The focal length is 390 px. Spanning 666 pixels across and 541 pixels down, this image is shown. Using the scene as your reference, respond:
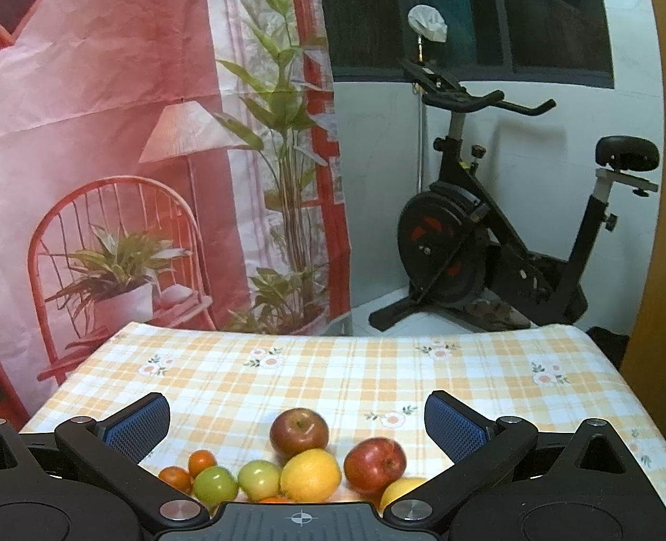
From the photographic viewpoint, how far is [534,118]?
50.58 inches

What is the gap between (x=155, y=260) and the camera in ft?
2.671

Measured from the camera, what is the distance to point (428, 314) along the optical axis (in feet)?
5.461

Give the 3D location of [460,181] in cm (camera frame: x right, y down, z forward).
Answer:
(46.6, -32.9, 136.4)

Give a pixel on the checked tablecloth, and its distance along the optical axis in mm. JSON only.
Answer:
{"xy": [368, 372], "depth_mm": 567}

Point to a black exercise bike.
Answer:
(500, 251)

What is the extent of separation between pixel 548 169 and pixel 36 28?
1601 millimetres

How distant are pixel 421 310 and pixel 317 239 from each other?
0.727m

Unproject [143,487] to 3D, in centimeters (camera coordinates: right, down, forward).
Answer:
(-3.3, 3.8, 5.6)

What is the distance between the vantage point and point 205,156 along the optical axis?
2.787 feet

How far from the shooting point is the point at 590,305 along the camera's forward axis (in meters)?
1.275

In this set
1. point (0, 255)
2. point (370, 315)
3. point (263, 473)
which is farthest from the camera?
point (370, 315)

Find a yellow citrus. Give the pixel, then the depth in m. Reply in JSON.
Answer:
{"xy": [311, 475], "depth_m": 0.344}

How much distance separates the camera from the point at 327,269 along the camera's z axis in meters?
1.216

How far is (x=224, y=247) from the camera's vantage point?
0.946 meters

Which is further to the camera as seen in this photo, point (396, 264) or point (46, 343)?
point (396, 264)

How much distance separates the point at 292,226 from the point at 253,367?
56.3cm

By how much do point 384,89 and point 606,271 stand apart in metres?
1.157

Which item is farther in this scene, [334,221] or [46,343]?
[334,221]

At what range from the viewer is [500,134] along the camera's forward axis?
144.3cm
